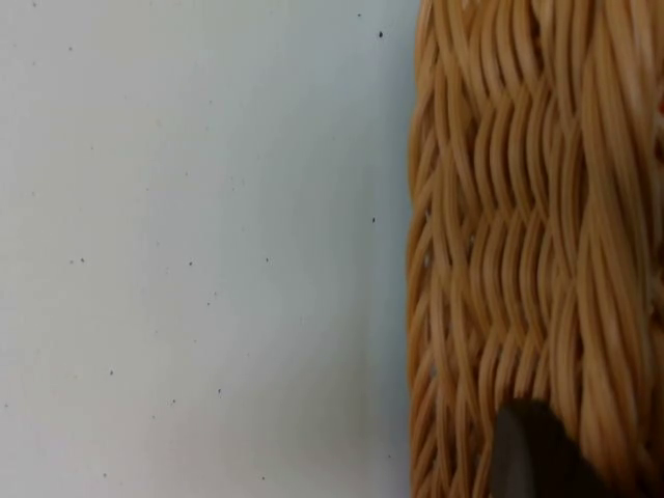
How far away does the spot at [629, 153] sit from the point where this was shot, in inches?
That's 3.5 inches.

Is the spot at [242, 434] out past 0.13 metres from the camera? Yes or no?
yes

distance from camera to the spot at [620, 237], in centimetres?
Depth: 9.1 centimetres.

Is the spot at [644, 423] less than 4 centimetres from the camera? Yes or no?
no

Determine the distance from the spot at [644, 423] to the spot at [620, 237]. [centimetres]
2.8 centimetres

